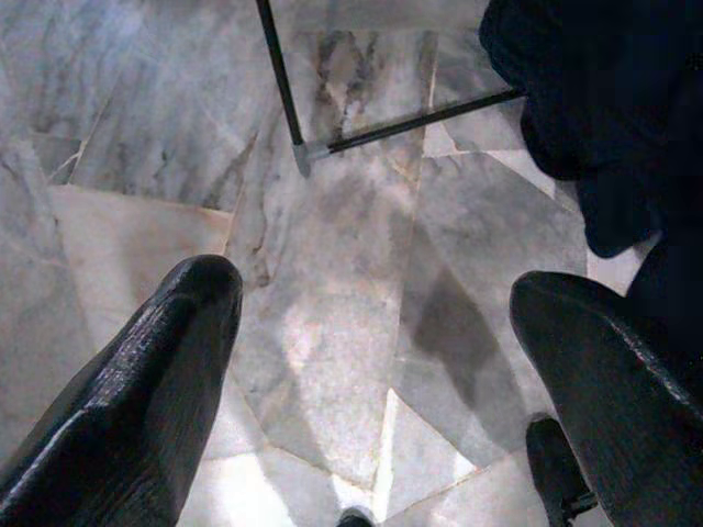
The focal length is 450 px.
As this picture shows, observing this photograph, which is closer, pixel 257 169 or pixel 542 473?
pixel 542 473

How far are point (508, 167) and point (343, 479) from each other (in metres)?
0.578

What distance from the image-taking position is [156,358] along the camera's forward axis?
2.51 inches

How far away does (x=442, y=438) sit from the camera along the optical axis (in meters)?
0.645

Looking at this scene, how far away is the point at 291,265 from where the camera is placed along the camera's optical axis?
72.5cm

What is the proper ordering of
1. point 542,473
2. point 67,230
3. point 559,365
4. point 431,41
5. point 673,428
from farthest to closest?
point 431,41 > point 67,230 > point 542,473 > point 559,365 > point 673,428

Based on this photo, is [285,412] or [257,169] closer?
[285,412]

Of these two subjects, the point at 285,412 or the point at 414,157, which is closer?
the point at 285,412

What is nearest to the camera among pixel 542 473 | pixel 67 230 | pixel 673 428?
pixel 673 428

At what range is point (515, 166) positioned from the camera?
797 millimetres

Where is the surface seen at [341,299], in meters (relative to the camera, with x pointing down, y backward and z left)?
(0.055, -0.708, 0.027)

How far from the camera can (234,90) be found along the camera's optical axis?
839 millimetres

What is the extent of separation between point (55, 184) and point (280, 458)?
1.963ft

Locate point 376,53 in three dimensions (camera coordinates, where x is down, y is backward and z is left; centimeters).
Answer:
(-41.2, -87.2, -3.5)

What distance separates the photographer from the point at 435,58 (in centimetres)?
87.2

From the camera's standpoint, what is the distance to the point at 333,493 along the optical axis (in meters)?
0.618

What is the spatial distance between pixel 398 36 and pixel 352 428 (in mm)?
736

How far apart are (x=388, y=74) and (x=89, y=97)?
1.844ft

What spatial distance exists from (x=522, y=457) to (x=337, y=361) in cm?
29.6

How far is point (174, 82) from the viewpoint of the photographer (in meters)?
0.845

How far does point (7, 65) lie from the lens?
849 mm

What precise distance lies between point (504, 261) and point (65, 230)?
28.67 inches

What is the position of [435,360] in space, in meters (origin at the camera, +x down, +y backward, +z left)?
(0.146, -0.680, -0.117)
